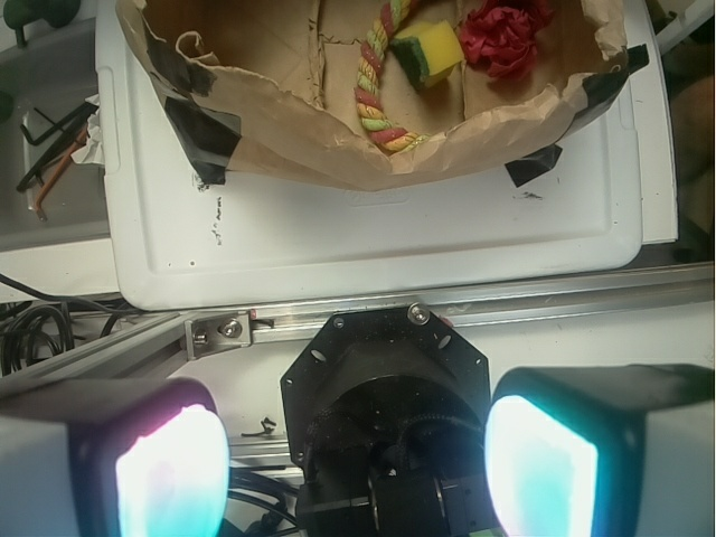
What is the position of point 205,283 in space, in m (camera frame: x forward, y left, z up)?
(0.299, 0.110, -0.008)

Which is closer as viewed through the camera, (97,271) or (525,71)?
(525,71)

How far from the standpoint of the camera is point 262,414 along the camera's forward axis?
31.0 cm

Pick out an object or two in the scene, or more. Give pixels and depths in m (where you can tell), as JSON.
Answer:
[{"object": "tray", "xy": [369, 236], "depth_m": 0.282}, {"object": "ball", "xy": [500, 34], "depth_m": 0.237}, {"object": "paper bag", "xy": [291, 129]}, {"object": "sponge", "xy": [429, 50], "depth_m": 0.225}, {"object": "rope", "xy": [374, 84]}]

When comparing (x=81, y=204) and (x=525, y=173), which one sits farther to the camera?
(x=81, y=204)

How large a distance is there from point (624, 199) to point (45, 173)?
1.637ft

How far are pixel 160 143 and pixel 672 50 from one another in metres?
0.430

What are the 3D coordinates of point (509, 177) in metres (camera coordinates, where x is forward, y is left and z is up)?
(0.275, -0.128, 0.073)

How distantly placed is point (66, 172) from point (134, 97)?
0.340ft

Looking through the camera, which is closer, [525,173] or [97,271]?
[525,173]

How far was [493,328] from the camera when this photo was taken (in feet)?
0.940

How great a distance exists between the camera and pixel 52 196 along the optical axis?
1.076ft

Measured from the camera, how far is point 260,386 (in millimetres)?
310

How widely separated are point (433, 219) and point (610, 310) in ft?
0.516

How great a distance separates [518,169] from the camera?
0.263 meters

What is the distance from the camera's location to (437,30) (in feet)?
0.730

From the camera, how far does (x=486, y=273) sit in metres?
0.277

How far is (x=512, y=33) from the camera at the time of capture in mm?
230
